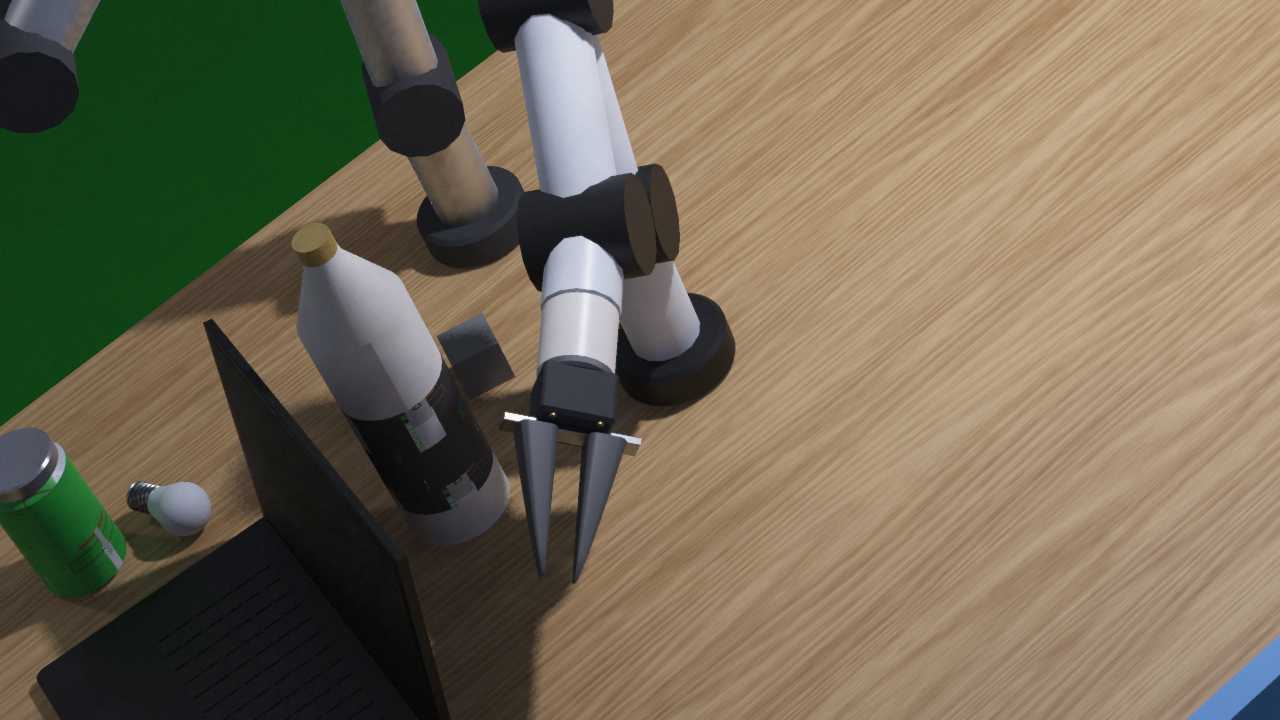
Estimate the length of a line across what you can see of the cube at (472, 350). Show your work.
Actual span: about 6.0 cm
Endpoints: (459, 324), (492, 388)
Span in pixels = sqrt((492 - 459)^2 + (388 - 324)^2) = 72 px
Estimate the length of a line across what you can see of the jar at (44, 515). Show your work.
Actual span: about 7.4 cm
Endpoints: (11, 539), (87, 485)
Span in pixels = sqrt((87 - 11)^2 + (539 - 485)^2) = 93 px
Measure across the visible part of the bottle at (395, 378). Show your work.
Actual span: about 8.7 cm
Endpoints: (340, 408), (440, 354)
Span in pixels = sqrt((440 - 340)^2 + (408 - 354)^2) = 114 px
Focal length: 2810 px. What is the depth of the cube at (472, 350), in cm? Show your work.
Distance = focal length * actual span / span in pixels = 2810 * 6.0 / 72 = 234.2 cm
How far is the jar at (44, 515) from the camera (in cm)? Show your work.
Distance = focal length * actual span / span in pixels = 2810 * 7.4 / 93 = 223.6 cm
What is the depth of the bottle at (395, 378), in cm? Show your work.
Distance = focal length * actual span / span in pixels = 2810 * 8.7 / 114 = 214.4 cm
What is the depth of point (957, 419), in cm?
216.9
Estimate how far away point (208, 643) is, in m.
2.239
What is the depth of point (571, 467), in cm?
226.4
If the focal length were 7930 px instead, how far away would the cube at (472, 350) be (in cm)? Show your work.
Distance = focal length * actual span / span in pixels = 7930 * 6.0 / 72 = 660.8 cm
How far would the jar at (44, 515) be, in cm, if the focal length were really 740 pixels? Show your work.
Distance = focal length * actual span / span in pixels = 740 * 7.4 / 93 = 58.9 cm
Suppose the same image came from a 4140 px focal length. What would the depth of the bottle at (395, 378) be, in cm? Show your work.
Distance = focal length * actual span / span in pixels = 4140 * 8.7 / 114 = 315.9 cm
